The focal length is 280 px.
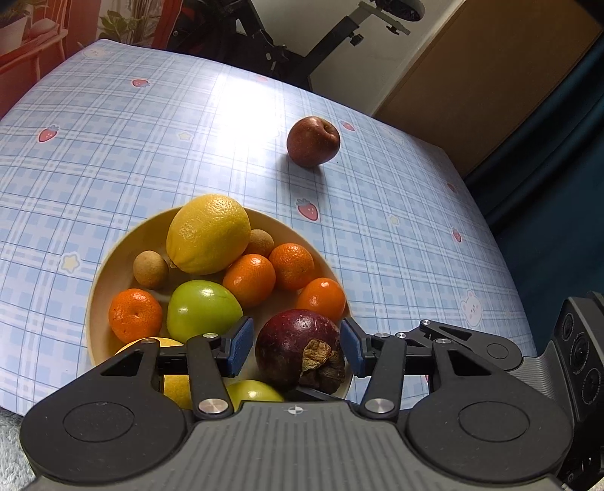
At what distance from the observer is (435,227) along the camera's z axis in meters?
0.41

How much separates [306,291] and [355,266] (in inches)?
3.83

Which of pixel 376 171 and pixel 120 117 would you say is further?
pixel 376 171

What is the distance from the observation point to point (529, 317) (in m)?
0.45

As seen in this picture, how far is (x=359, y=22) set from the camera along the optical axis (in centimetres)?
70.5

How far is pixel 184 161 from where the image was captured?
10.46 inches

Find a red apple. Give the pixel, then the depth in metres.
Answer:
(313, 142), 0.299 metres

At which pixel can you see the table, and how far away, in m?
(151, 151), 0.253 m

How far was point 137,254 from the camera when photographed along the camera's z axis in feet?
0.59

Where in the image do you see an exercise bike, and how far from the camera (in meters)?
[320,51], 0.819 meters

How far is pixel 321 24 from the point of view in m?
0.95

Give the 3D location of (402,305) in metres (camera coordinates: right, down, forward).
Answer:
(0.119, 0.054, 0.293)

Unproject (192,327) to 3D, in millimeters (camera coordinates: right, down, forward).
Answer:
(-59, 41, 151)

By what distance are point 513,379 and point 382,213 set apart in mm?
323

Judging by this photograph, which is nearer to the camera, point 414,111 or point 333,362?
point 333,362

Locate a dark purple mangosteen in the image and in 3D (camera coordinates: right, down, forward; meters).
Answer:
(291, 332), at (-0.002, 0.042, 0.151)

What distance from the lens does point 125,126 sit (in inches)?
10.00

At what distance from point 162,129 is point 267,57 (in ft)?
2.21

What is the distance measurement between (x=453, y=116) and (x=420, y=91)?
0.364 feet

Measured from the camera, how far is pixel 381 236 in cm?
33.5

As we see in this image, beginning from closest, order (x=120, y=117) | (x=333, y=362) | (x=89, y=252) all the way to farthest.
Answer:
(x=333, y=362) → (x=89, y=252) → (x=120, y=117)
